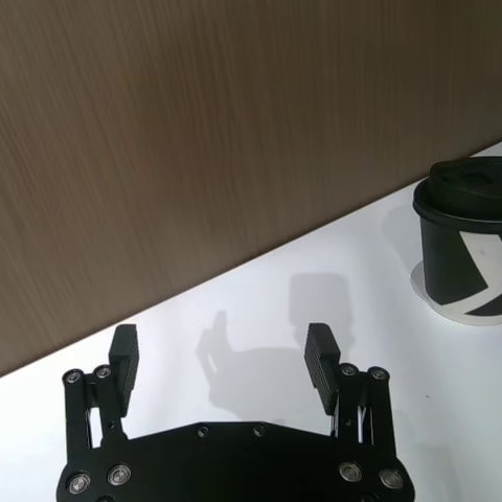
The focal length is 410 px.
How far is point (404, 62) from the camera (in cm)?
44.1
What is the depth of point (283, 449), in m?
0.110
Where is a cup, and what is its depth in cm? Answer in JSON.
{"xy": [478, 204], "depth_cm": 24.8}
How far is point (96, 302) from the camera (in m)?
0.386
